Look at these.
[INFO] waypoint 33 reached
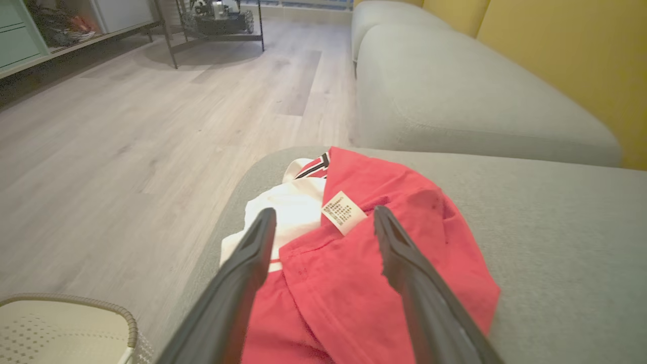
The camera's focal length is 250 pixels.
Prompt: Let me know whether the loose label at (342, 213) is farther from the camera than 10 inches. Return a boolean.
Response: False

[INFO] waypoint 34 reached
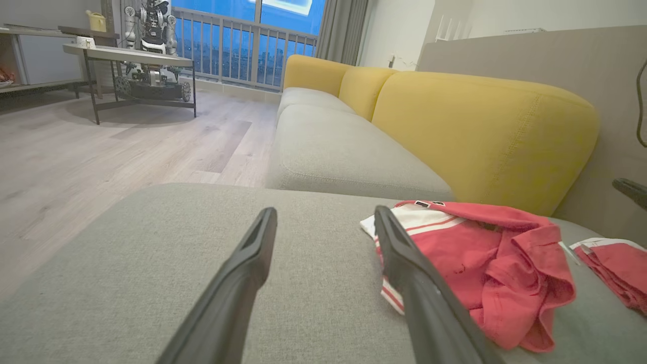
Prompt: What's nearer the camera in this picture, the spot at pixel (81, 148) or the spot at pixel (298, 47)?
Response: The spot at pixel (81, 148)

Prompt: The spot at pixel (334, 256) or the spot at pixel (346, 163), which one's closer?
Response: The spot at pixel (334, 256)

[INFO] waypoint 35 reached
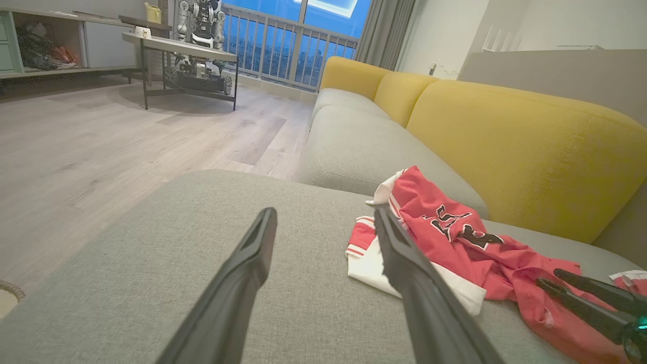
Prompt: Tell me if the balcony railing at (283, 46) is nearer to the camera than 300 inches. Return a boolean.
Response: True

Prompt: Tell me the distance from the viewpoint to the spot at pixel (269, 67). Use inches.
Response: 131.4 inches

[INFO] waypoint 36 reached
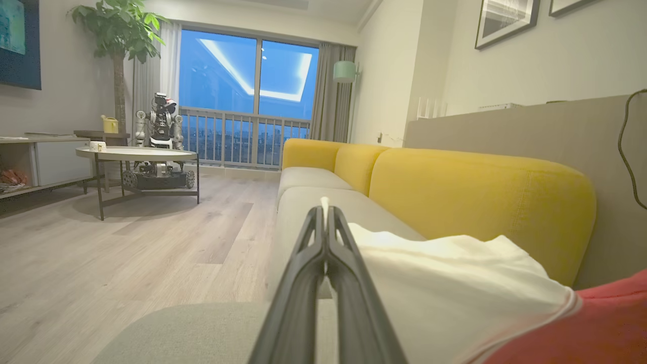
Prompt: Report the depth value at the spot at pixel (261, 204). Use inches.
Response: 85.6 inches

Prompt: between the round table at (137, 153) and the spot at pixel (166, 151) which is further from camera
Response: The spot at pixel (166, 151)

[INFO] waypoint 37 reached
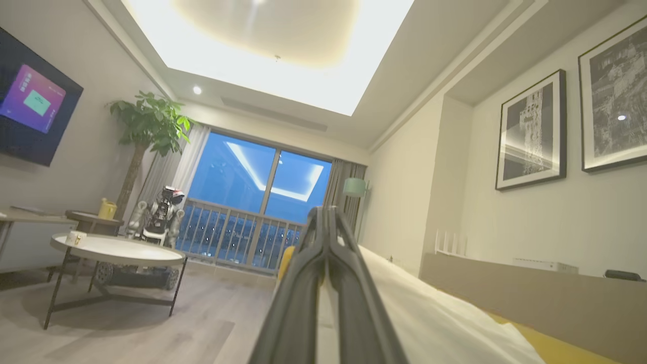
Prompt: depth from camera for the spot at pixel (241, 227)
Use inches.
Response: 126.6 inches

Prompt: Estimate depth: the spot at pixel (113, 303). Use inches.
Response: 66.4 inches

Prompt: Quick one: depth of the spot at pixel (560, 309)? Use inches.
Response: 30.5 inches

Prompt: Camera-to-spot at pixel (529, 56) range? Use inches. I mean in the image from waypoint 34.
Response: 35.1 inches

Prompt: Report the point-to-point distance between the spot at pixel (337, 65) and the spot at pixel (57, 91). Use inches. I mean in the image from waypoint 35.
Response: 87.2 inches

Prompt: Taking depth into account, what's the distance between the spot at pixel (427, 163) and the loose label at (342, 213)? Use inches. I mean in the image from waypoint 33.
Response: 7.9 inches

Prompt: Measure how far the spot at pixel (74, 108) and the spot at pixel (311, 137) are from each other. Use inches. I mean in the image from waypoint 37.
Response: 94.9 inches

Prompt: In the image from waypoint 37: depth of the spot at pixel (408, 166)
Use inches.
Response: 88.9 inches

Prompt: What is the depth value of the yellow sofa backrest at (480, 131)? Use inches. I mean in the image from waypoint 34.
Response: 28.2 inches

